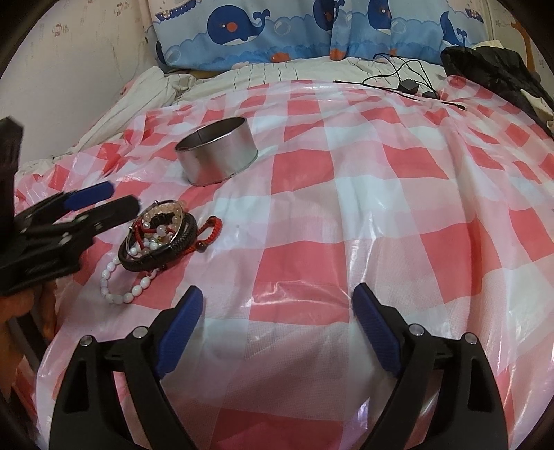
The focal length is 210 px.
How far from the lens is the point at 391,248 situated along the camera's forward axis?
0.119 m

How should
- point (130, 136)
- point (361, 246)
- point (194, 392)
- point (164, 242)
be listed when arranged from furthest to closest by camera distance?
point (130, 136) > point (164, 242) > point (361, 246) > point (194, 392)

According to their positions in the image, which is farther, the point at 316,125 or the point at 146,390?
the point at 316,125

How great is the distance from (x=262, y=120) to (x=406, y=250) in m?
0.304

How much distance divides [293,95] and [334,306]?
0.462 meters

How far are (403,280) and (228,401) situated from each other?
11.4cm

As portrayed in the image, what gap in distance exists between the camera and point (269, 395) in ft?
0.262

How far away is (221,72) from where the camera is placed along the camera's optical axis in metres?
0.754

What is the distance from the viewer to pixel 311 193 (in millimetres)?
164

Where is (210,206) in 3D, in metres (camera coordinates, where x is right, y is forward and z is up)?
(-0.063, 0.187, 0.024)

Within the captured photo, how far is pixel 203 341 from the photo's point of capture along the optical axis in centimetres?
10.6

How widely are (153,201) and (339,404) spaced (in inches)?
9.89

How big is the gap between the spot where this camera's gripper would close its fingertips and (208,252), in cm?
6.2

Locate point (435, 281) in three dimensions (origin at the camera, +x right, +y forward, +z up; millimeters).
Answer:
(89, 95, -28)

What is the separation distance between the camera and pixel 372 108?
256mm

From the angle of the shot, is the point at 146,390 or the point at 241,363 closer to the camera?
the point at 146,390

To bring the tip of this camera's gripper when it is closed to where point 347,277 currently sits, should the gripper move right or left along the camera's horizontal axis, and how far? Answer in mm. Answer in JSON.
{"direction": "right", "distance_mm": 38}

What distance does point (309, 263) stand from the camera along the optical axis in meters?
0.126

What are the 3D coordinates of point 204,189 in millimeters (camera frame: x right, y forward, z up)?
(-84, 229, 49)

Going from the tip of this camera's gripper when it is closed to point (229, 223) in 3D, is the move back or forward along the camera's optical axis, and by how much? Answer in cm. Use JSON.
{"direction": "forward", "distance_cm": 3.8}

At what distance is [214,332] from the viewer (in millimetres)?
109

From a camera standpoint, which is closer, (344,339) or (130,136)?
(344,339)

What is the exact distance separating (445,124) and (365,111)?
0.119 meters

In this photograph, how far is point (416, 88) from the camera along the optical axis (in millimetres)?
415

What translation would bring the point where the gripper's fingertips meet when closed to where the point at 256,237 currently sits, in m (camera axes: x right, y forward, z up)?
(-0.017, 0.023, 0.033)

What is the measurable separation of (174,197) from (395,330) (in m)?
0.239

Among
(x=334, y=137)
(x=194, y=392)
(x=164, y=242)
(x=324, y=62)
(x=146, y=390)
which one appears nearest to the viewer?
(x=146, y=390)
